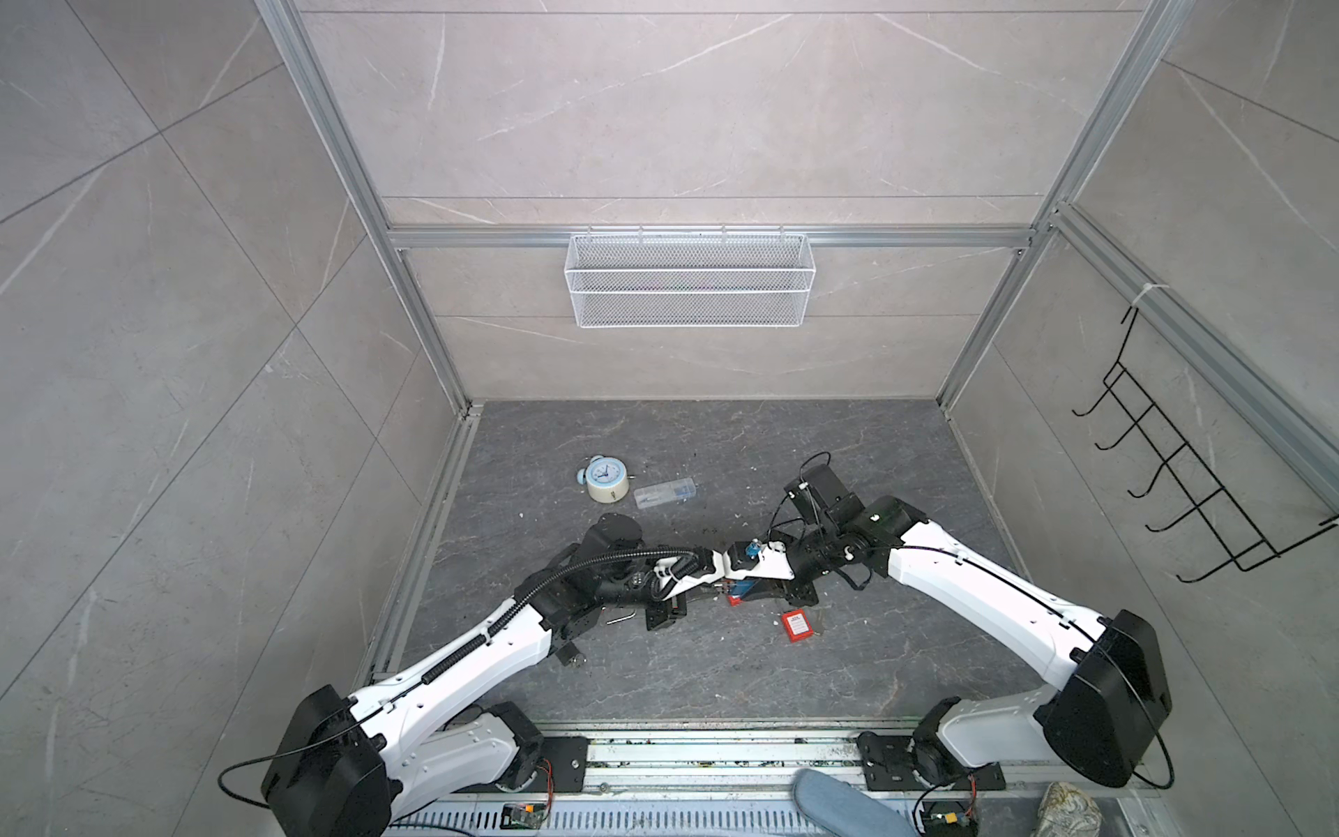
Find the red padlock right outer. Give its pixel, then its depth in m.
(796, 626), 0.876 m
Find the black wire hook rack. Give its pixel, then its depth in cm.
(1248, 547), 58.3 cm
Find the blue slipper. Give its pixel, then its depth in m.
(836, 808), 0.695 m
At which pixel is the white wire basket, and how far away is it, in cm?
(736, 288), 95.6 cm
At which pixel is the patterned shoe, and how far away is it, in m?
(1065, 810), 0.689 m
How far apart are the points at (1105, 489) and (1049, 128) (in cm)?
58.9
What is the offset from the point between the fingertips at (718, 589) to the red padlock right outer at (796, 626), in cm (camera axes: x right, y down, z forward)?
14.5, 10.4, 14.6
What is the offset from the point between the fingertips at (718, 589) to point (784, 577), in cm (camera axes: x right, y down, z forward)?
8.2, -3.4, -6.2
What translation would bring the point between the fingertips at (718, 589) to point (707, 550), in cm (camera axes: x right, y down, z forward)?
-2.1, -7.7, -10.0
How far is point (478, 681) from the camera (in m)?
0.484
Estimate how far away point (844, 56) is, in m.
0.740
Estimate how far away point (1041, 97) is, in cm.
78.7
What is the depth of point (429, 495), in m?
1.126
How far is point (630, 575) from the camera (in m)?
0.637
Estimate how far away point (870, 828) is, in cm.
67.8
